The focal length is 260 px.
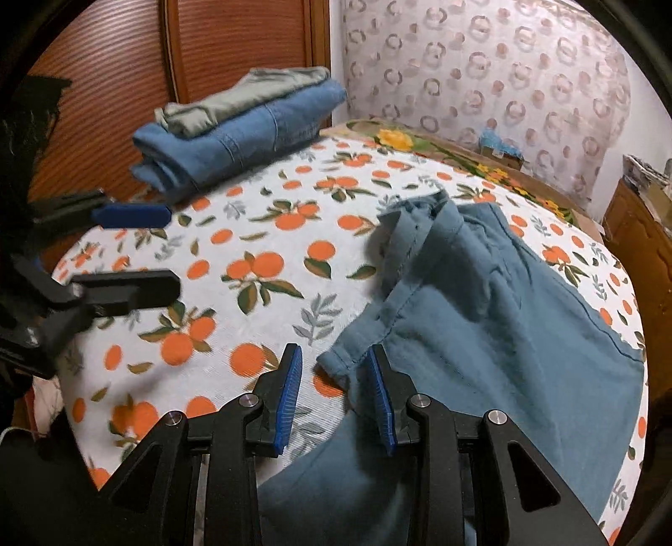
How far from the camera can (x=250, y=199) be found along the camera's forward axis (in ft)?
0.673

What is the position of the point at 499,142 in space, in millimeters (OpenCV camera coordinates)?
(1009, -892, 1167)

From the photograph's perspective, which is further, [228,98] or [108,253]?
[228,98]

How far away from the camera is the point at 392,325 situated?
12.0cm

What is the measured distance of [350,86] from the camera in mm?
1525

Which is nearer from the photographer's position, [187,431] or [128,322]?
[187,431]

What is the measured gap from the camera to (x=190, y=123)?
196mm

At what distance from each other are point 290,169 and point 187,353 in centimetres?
19.8

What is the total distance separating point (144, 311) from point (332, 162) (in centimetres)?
21.7

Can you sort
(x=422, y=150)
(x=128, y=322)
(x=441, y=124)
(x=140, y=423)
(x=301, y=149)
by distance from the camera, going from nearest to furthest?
(x=140, y=423), (x=128, y=322), (x=301, y=149), (x=422, y=150), (x=441, y=124)

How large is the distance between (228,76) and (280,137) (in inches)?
28.42

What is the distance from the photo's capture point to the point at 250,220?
7.23 inches

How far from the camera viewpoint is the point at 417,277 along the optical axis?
131 mm

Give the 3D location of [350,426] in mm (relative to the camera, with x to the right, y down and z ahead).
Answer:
(8, 53, 94)

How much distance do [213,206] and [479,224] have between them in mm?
209

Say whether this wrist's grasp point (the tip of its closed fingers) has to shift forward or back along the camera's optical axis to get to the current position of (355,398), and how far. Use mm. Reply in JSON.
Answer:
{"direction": "back", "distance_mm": 28}

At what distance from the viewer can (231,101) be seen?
20.9 cm

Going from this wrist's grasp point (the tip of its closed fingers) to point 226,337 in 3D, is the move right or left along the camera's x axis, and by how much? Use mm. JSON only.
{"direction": "left", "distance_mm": 52}

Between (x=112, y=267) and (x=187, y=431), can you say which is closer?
(x=187, y=431)

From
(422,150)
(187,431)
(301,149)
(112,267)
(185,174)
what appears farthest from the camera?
(422,150)

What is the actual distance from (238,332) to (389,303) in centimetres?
7.5

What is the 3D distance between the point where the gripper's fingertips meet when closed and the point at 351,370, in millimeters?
23

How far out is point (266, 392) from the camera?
0.272 feet

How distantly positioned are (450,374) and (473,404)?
18mm

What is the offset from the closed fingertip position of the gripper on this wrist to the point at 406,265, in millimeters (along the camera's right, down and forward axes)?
(38, -50, 6)

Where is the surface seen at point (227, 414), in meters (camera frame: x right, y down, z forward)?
(-0.030, 0.036, 0.067)

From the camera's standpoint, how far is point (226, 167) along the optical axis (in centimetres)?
23.2
